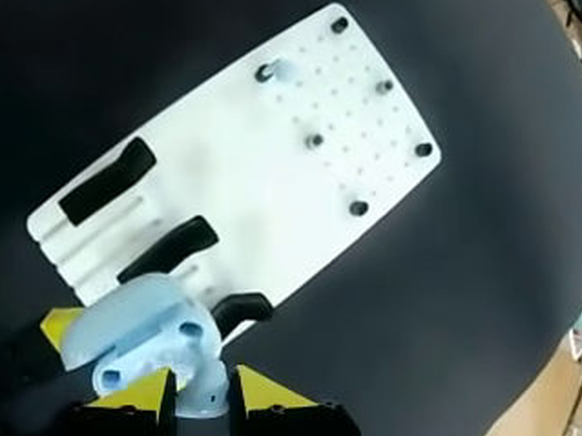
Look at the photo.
Which is nearer to us in this shot, point (84, 134) or point (511, 208)?
point (84, 134)
Can you tell how far point (115, 223) is from the camera? Answer in centimeters.
approximately 24.0 cm
Distance of point (312, 320) from the lens? Answer in centimeters.
approximately 29.2 cm
Which has more distance from the camera: point (126, 134) or point (436, 325)?
point (436, 325)
Looking at this photo, what's the depth of point (196, 278)? Answer in centimeters.
approximately 25.7 cm
